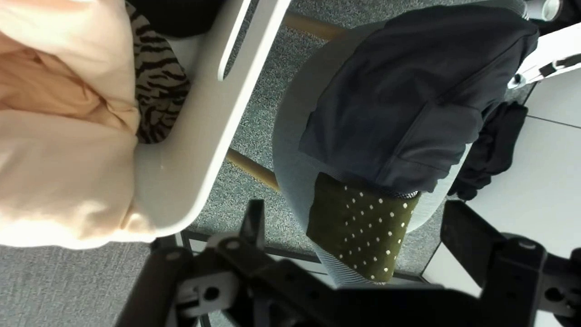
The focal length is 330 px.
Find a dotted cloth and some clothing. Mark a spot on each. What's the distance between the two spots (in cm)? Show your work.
Dotted cloth: pixel (357, 217), depth ≈ 31.9 cm
Clothing: pixel (489, 159), depth ≈ 143.5 cm
Offset in the image plane ≈ 79.0 cm
Depth offset = 143.5 − 31.9 = 111.6 cm
Total distance = √(offset in the image plane² + depth offset²) = √(79.0² + 111.6²) = 136.7 cm
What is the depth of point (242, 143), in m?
1.071
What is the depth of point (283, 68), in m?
1.021
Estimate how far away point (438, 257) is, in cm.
186.0
